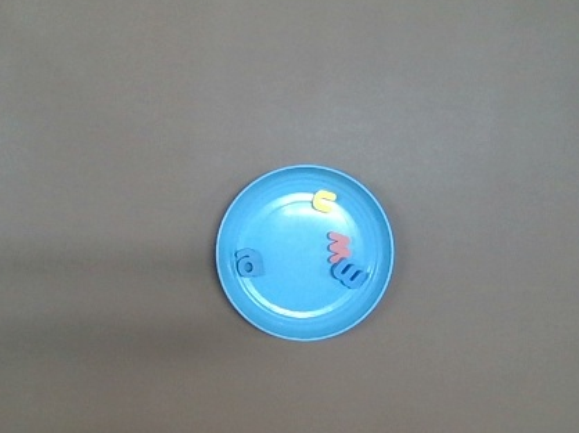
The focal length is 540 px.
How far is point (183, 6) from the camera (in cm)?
58.6
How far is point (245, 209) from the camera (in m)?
0.601
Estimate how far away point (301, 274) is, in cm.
61.8
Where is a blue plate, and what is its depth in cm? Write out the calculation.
Pixel: (304, 238)
Endpoints: (216, 252), (392, 252)
Span in the image = 392 − 216 = 176 px
True span ≈ 19.7 cm
Distance = focal length × true span / span in the image = 540 × 19.7 / 176 = 60.4 cm
